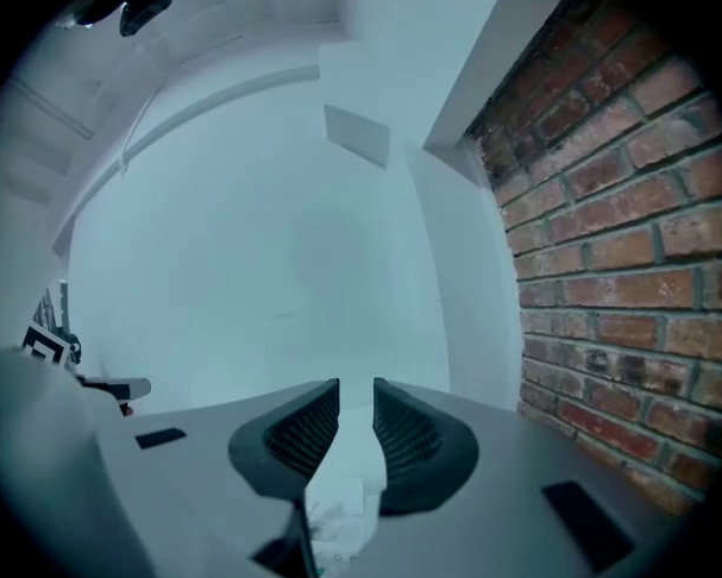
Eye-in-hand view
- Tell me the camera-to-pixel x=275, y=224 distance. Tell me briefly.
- Looks like 482 millimeters.
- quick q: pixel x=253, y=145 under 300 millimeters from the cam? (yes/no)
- no
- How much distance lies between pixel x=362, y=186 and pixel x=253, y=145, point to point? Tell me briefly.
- About 439 millimeters, straight-line.
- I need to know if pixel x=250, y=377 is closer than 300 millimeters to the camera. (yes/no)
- no
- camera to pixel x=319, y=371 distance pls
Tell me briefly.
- Looks like 465 millimeters.
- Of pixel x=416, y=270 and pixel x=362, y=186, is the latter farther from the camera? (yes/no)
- yes
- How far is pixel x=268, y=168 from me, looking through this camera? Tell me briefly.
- I'd estimate 489 millimeters.
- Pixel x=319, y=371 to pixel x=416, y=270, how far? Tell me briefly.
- Around 375 millimeters.
